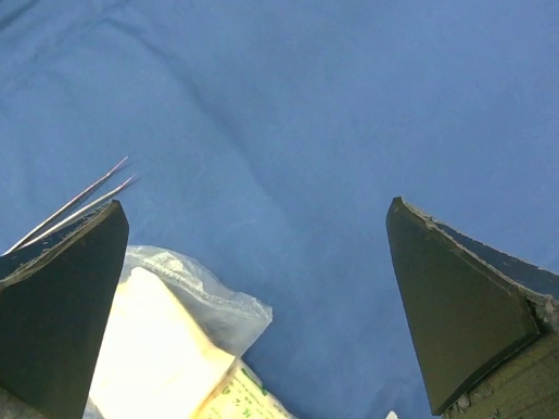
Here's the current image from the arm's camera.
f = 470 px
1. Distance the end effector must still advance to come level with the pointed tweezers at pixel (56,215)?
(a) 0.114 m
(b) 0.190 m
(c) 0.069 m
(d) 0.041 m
(c)
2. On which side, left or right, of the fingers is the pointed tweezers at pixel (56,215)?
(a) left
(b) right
(a)
